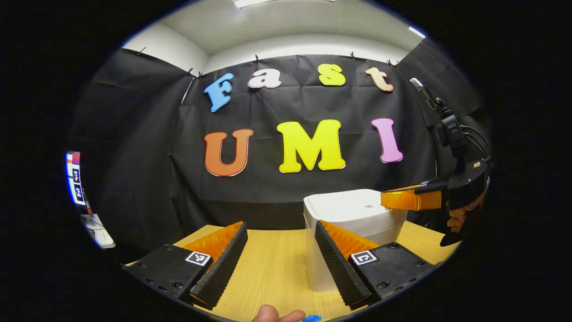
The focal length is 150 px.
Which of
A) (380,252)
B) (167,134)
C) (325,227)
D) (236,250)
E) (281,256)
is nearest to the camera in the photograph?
(380,252)

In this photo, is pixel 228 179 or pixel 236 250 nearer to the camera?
pixel 236 250

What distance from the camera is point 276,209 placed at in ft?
2.129

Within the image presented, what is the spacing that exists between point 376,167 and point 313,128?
40.3 cm

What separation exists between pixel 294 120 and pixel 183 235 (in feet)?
3.290

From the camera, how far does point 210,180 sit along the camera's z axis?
68.6 centimetres

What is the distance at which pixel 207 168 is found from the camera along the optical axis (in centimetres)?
69.9

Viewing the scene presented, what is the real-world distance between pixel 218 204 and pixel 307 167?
1.646 feet

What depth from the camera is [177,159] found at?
0.654m

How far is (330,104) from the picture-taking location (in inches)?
27.74

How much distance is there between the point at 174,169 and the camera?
0.647 meters

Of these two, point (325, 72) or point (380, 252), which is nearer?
point (380, 252)

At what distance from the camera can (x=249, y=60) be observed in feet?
2.735

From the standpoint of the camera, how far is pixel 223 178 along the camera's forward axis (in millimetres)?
686

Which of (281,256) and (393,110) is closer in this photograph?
(281,256)

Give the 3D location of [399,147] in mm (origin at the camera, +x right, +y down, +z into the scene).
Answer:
(650, -104, 609)

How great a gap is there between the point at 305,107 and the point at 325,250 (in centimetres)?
75.9

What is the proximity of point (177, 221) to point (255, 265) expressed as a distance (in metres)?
0.582

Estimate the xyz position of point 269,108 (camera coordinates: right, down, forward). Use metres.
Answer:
(-0.084, -0.351, 0.737)

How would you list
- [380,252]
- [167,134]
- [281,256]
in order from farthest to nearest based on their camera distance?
1. [167,134]
2. [281,256]
3. [380,252]

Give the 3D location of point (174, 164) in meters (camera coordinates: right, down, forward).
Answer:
(-0.636, 0.005, 0.653)

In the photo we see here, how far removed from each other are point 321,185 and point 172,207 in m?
0.828

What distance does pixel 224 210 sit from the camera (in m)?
0.662
